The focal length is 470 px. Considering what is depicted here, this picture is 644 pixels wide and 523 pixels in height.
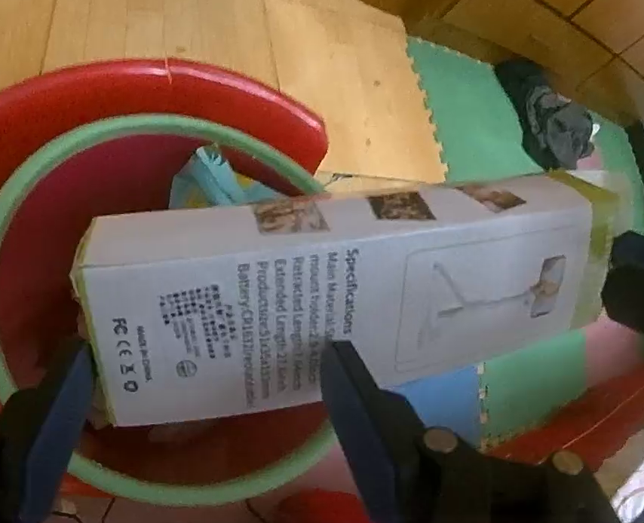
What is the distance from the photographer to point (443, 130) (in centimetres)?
115.0

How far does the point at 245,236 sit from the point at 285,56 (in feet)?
3.162

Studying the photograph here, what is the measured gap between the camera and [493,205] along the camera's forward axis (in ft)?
0.445

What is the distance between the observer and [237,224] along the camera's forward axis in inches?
4.73

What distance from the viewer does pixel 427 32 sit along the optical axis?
1218 mm

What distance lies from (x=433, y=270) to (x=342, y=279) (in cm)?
2.7

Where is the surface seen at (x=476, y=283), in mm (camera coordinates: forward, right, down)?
(134, 47, 7)

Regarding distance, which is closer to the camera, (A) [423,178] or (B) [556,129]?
(A) [423,178]

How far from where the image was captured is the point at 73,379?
0.089 meters

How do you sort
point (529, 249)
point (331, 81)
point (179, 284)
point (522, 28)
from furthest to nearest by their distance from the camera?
1. point (522, 28)
2. point (331, 81)
3. point (529, 249)
4. point (179, 284)

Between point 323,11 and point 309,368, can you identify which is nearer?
point 309,368

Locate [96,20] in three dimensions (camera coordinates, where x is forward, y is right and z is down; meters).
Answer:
(0.766, -0.438, -0.494)

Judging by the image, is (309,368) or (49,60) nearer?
(309,368)

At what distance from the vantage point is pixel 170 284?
10.6cm

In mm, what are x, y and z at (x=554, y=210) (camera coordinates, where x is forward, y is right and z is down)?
(137, 77, -14)

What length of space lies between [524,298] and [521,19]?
133.2 cm

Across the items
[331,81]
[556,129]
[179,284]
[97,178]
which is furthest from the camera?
[556,129]

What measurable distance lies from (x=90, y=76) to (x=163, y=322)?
22.4 centimetres

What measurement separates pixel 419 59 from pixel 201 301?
4.164 ft

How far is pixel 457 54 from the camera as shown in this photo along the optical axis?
4.304 ft

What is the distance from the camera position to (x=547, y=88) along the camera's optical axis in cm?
137.6

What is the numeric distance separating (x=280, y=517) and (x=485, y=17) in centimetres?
129.2

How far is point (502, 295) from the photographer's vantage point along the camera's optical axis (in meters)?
0.140
